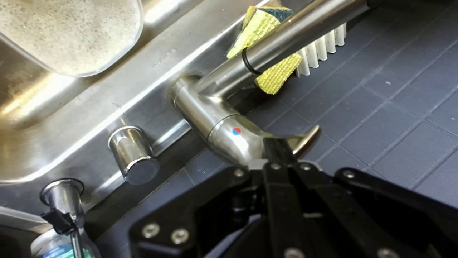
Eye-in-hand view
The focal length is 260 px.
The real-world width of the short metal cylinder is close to 4 centimetres.
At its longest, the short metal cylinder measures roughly 8 centimetres.
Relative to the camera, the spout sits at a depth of 22 centimetres.
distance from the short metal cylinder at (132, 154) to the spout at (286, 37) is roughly 21 centimetres
